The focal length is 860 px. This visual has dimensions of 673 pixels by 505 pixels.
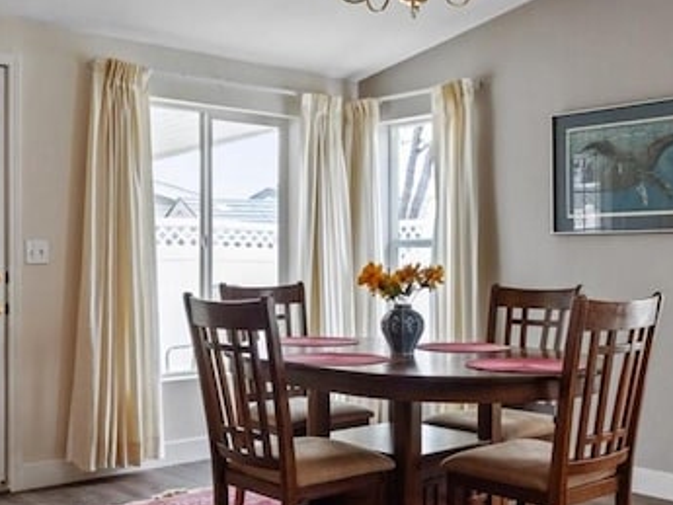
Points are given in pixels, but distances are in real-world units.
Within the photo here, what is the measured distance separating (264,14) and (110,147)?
41.1 inches

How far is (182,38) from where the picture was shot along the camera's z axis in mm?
4642

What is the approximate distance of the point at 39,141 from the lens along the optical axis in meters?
4.23

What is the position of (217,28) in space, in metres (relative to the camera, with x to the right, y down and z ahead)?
(-0.63, -1.19, 4.58)

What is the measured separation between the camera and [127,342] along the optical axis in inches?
171

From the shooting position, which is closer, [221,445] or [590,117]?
[221,445]

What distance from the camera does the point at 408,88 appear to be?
5262 mm

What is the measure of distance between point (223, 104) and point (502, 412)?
98.8 inches

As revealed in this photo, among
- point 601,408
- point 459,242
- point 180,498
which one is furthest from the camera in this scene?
point 459,242

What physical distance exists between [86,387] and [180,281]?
870 mm

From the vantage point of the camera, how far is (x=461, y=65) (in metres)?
4.95

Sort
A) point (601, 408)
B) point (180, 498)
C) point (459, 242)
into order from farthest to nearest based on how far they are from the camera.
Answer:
point (459, 242)
point (180, 498)
point (601, 408)

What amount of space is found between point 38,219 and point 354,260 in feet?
6.48

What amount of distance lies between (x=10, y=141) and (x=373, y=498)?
2483 mm

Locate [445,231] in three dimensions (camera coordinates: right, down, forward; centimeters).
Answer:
(61, -12, 484)

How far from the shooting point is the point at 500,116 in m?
4.74

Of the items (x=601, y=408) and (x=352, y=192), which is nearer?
(x=601, y=408)

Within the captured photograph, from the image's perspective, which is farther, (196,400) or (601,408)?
(196,400)

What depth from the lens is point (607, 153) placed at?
4220 millimetres

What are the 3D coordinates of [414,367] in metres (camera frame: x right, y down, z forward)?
(0.26, 0.38, 2.82)

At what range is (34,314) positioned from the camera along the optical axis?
420 cm

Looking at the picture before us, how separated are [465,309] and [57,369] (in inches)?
85.1
